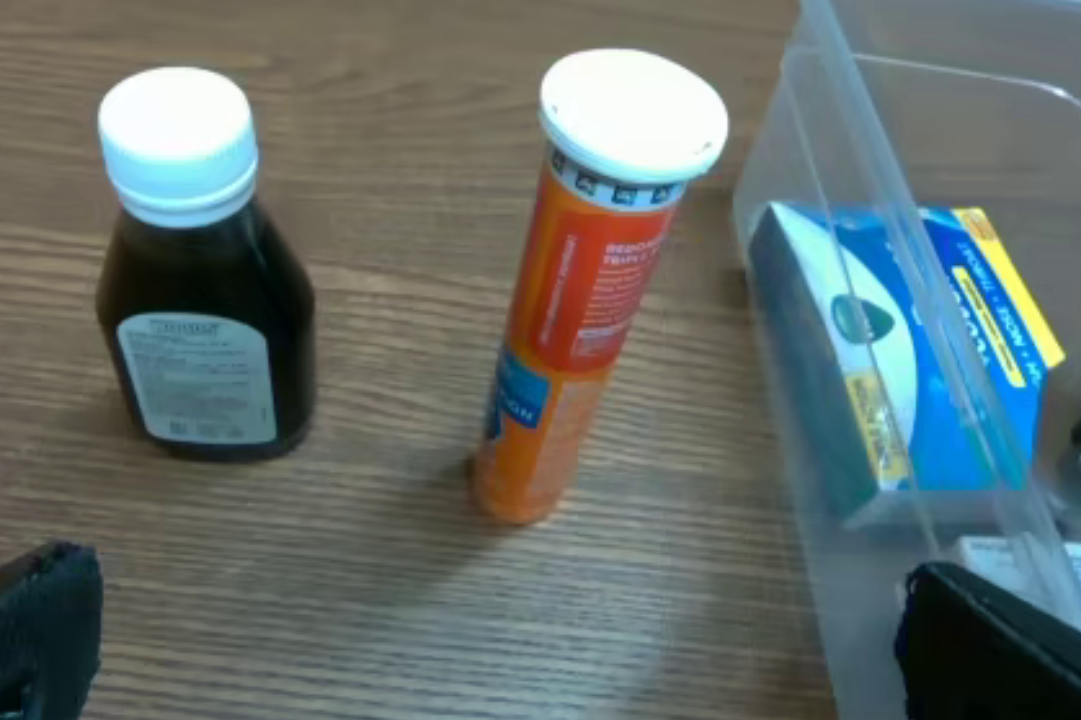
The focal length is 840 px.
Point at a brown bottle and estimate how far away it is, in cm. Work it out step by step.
Pixel: (205, 290)
Edges: (104, 264), (297, 264)
Size in the image = 297 − 104 = 193 px
True size ≈ 4.3 cm
Distance from the camera = focal length × true size ÷ size in the image = 840 × 4.3 ÷ 193 = 18.7 cm
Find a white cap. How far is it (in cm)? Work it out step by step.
Pixel: (176, 122)
Edges: (164, 67), (196, 226)
Size in the image = √((196 − 164)² + (226 − 67)²) = 162 px
True size ≈ 3.4 cm
Distance from the camera = focal length × true size ÷ size in the image = 840 × 3.4 ÷ 162 = 17.6 cm
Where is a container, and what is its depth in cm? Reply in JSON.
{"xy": [635, 122], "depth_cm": 14.3}
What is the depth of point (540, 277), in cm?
17.0
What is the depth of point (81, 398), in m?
0.24
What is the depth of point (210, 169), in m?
0.17
